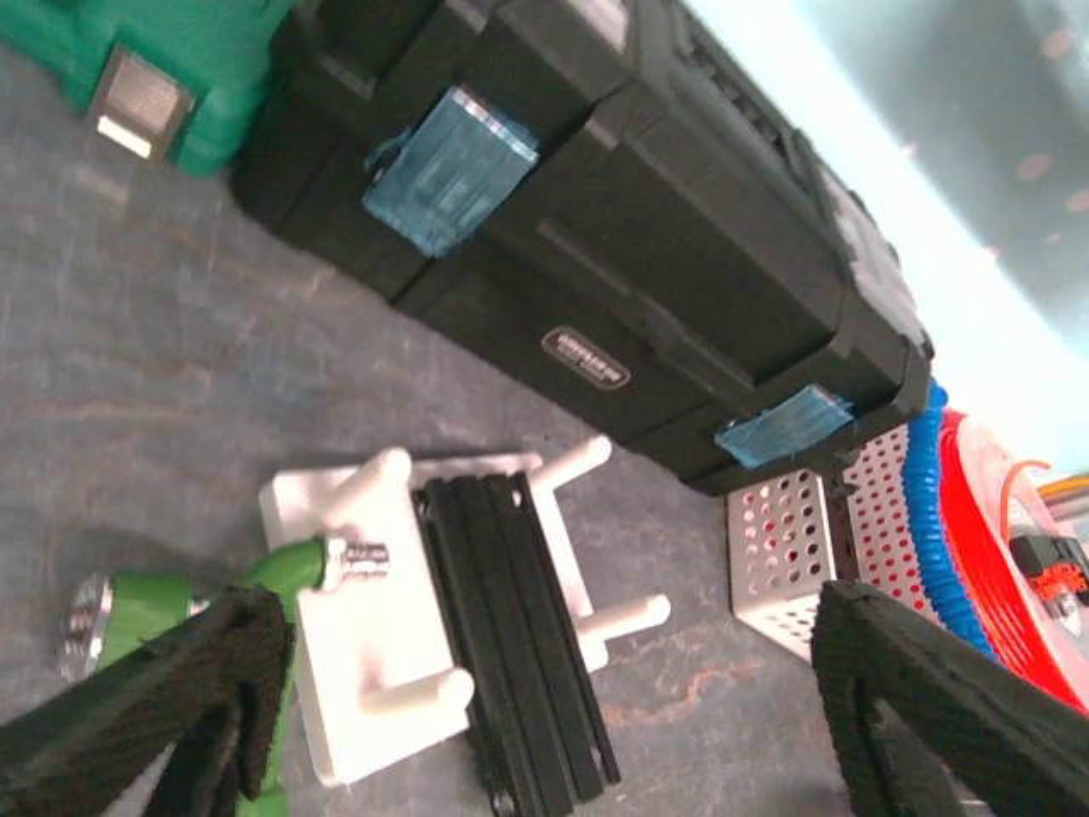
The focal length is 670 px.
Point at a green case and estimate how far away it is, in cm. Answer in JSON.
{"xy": [182, 63], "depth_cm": 28.6}
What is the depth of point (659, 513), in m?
0.47
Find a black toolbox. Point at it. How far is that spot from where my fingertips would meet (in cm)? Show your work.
Where the fingertips would meet: at (559, 649), depth ~ 9.5 cm
Black toolbox: at (678, 276), depth ~ 34.0 cm
Forward = object depth - fingertip depth = 34.0 - 9.5 = 24.5 cm
Right of the fingertips ~ 6.2 cm
Down from the fingertips ~ -10.5 cm
Total distance = sqrt(forward**2 + right**2 + down**2) = sqrt(24.5**2 + 6.2**2 + (-10.5)**2) = 27.4 cm
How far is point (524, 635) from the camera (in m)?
0.30
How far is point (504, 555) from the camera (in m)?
0.32
